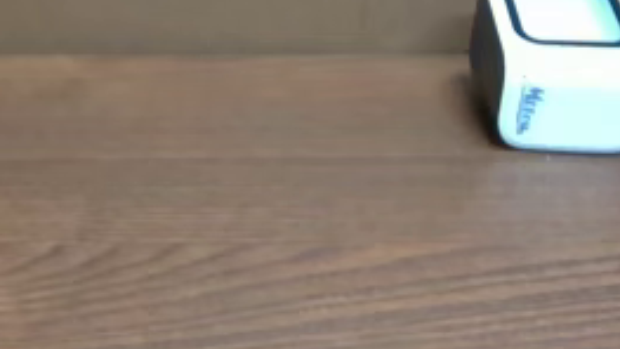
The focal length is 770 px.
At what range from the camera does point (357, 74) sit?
0.60 meters

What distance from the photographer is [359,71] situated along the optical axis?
604 millimetres

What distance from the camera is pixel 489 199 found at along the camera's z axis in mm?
466

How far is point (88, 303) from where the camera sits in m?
0.35

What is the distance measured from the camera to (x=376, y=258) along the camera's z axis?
405 mm

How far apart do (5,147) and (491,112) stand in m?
0.31

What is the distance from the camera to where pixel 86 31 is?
59.8 cm

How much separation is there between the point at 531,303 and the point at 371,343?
3.40 inches

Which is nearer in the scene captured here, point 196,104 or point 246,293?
point 246,293

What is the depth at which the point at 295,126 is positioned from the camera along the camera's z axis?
52.1 centimetres

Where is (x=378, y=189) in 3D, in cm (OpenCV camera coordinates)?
(3.7, 0.9, 46.1)

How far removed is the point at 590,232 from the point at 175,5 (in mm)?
338

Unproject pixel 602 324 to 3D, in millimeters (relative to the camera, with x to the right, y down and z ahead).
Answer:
(129, 68, 383)

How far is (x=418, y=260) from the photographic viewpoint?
40.7 centimetres

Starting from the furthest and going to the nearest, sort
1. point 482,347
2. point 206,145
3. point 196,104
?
point 196,104 → point 206,145 → point 482,347

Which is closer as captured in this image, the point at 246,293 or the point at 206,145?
the point at 246,293

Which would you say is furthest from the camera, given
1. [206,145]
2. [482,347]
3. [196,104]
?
[196,104]

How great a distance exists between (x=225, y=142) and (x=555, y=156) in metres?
0.20

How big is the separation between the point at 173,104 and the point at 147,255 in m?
0.17

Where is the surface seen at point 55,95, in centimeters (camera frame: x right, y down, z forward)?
(-18.3, -5.7, 52.7)

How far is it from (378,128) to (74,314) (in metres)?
0.26

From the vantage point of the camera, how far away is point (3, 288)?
0.35m
